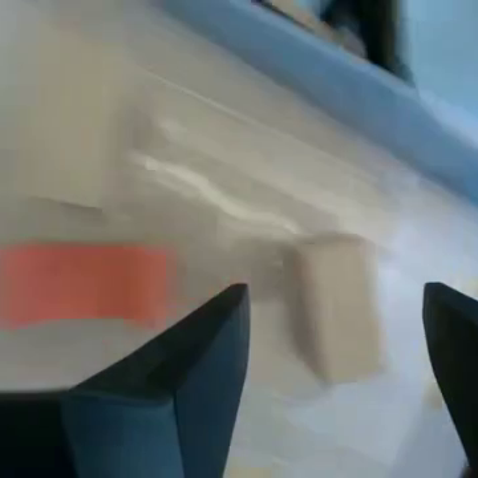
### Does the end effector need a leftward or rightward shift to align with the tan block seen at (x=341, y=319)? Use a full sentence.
With respect to the fingers, the tan block seen at (x=341, y=319) is located on the right.

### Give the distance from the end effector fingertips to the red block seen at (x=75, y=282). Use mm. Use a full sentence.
Right now, the red block seen at (x=75, y=282) is 114 mm from the gripper tips.

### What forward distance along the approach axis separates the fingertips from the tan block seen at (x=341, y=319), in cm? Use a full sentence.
Projected onto the approach axis, the distance from the fingertips to the tan block seen at (x=341, y=319) comes to 7.0 cm.

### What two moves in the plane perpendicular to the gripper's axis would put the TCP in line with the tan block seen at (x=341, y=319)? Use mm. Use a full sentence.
The in-plane displacement from the gripper axis to the tan block seen at (x=341, y=319) amounts to 11 mm right and 45 mm down.

